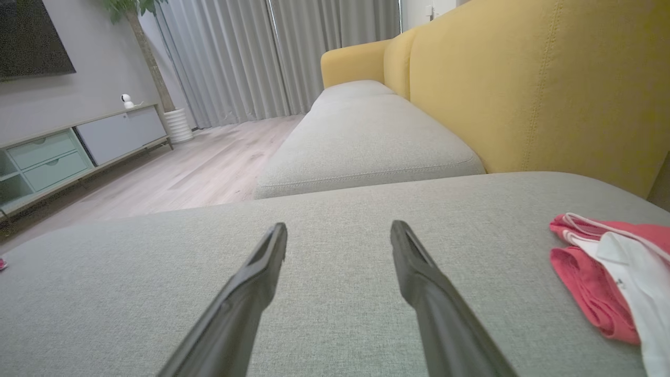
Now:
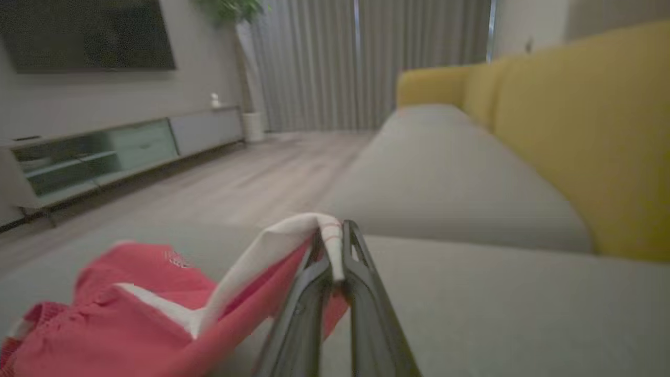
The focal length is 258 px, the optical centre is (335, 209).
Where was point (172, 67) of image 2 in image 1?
[69, 70]
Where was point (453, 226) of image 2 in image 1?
[373, 175]
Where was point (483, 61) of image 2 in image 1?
[396, 35]
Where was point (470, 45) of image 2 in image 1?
[384, 21]
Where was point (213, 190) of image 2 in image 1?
[143, 197]
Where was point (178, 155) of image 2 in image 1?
[95, 166]
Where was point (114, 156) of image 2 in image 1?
[18, 178]
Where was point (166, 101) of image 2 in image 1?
[68, 109]
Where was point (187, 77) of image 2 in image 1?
[89, 79]
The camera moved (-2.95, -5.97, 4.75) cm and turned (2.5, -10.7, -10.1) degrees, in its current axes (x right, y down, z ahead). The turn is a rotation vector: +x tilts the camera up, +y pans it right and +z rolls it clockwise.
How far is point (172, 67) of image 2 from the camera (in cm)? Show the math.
Match in image 1: (69, 70)
Lens distortion: too large to triangulate
Estimated depth ≈ 232.6 cm
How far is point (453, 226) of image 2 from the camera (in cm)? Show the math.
Match in image 1: (373, 175)
Lens distortion: small
With the camera's turn undone = (373, 175) rotated by (-2.5, 10.7, 10.1) degrees = (428, 197)
Parallax in y = 197 − 226 = -29 px
Pixels from centre = 197 − 209 = -12 px
Depth = (focal length × move down − pixels from centre × move ahead) ÷ parallax = (258 × (-5.97) − (-12) × 4.75) ÷ (-29) = (-1540.26 − (-57)) ÷ (-29) = -1483.26 ÷ (-29) = 51.1 cm
